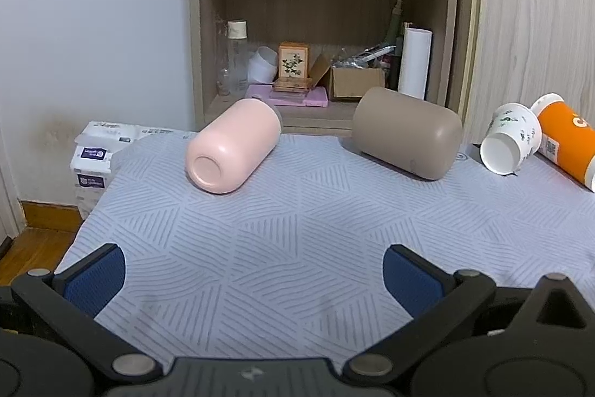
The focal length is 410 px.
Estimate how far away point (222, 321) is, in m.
0.236
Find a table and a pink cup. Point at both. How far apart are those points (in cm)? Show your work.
Table: pixel (299, 230), depth ≈ 32.5 cm
Pink cup: pixel (233, 147), depth ≈ 35.4 cm
Offset across the image ≈ 8.8 cm
Depth offset = 35.4 - 32.5 = 2.9 cm
Distance = √(offset across the image² + depth offset²) = √(8.8² + 2.9²) = 9.3 cm
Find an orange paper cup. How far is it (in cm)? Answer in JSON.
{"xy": [575, 142], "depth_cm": 37.8}
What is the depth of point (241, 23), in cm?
85.6
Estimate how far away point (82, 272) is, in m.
0.109
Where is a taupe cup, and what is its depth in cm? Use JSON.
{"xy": [407, 132], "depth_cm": 38.3}
